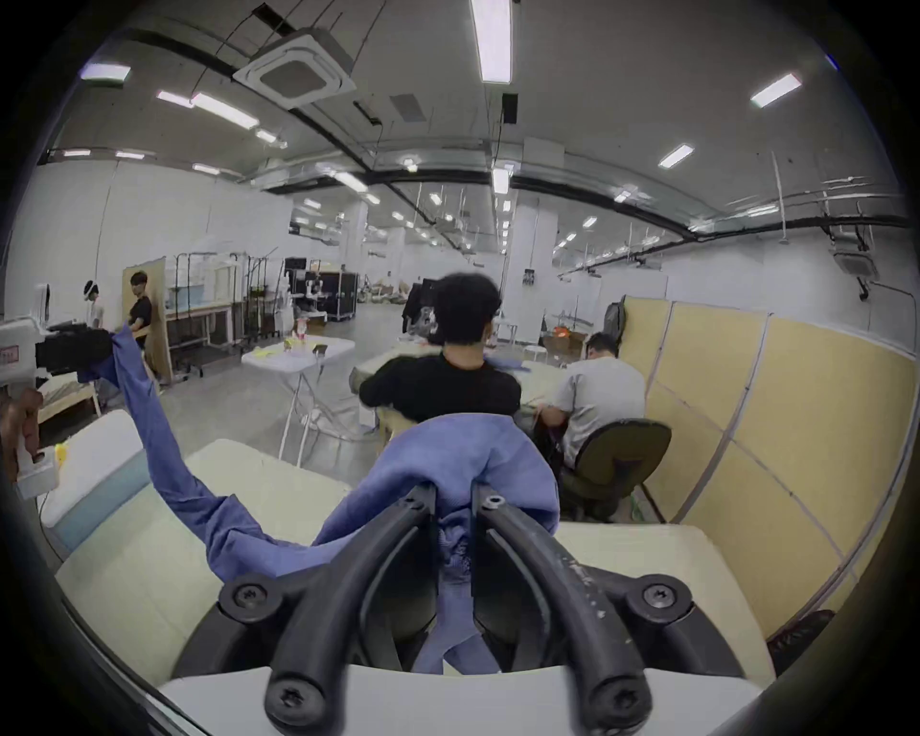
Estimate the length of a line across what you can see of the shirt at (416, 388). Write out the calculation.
Physical size ≈ 54.6 cm
Edges: (358, 392), (517, 382)
Size in pixels = sqrt((517 - 358)^2 + (392 - 382)^2) = 159 px
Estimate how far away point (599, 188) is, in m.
4.706
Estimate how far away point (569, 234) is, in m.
6.222
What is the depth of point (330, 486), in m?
0.773
